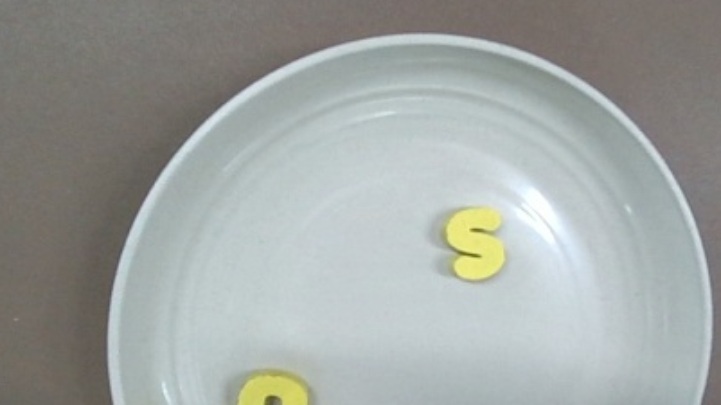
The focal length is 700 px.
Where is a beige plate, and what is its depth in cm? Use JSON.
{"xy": [389, 144], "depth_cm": 22.8}
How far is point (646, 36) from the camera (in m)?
0.25
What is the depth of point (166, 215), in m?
0.20
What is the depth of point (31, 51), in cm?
21.2
